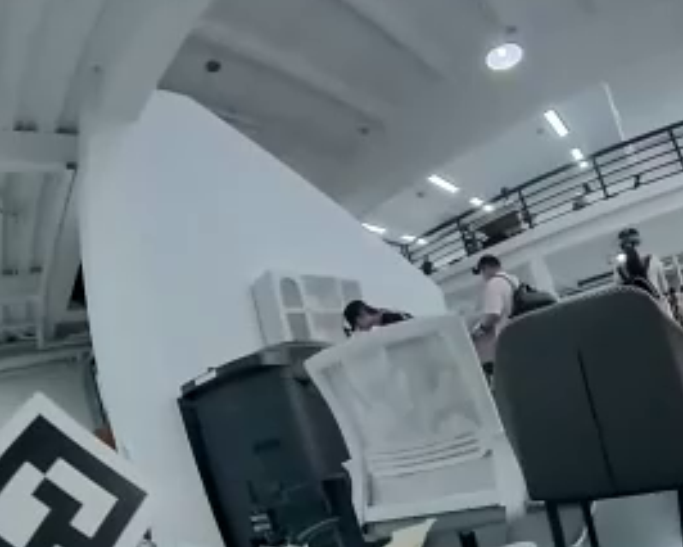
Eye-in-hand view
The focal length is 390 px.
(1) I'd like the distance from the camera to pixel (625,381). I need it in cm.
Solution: 54.0 cm
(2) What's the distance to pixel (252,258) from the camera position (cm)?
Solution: 320.4 cm
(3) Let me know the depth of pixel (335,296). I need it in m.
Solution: 3.394 m
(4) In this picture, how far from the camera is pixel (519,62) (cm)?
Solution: 565.1 cm
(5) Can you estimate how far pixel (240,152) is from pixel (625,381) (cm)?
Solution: 361.0 cm
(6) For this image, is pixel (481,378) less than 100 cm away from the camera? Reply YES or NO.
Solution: YES
